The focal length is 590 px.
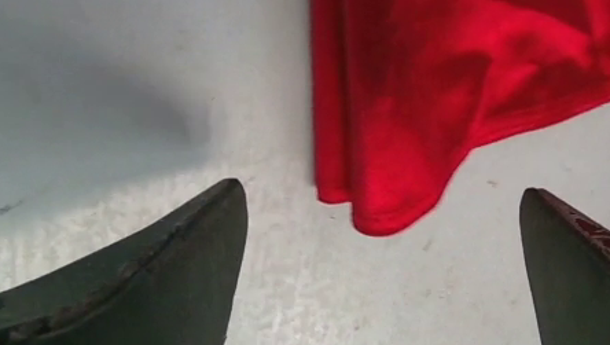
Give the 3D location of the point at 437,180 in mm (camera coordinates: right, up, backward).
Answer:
(45, -3, -198)

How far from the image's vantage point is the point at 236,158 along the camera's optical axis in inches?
6.51

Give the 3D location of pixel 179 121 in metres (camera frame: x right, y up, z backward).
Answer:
(-0.031, 0.013, -0.152)

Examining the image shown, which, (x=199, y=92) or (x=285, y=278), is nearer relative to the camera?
(x=199, y=92)

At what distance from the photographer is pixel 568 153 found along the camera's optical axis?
0.855ft

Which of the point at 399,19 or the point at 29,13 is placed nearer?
the point at 29,13

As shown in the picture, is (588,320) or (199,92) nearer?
(588,320)

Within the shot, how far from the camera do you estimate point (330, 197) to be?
185 mm

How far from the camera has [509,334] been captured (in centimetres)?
31.1

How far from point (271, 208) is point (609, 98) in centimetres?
16.9

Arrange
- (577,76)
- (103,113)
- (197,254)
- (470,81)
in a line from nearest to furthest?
1. (197,254)
2. (103,113)
3. (470,81)
4. (577,76)

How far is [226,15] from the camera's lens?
5.68 inches

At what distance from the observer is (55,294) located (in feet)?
0.291

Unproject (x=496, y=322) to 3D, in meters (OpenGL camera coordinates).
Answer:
(0.098, -0.076, -0.296)

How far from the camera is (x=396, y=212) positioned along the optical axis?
194 millimetres

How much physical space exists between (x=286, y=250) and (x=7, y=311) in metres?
0.115

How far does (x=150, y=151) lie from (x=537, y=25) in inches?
5.49

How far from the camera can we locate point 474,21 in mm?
181

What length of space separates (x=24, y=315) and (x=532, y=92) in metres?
0.191

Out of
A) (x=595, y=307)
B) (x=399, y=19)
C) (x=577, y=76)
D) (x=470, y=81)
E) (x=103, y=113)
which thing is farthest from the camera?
(x=577, y=76)

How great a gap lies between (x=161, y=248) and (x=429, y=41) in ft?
0.341

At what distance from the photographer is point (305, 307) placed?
0.210m
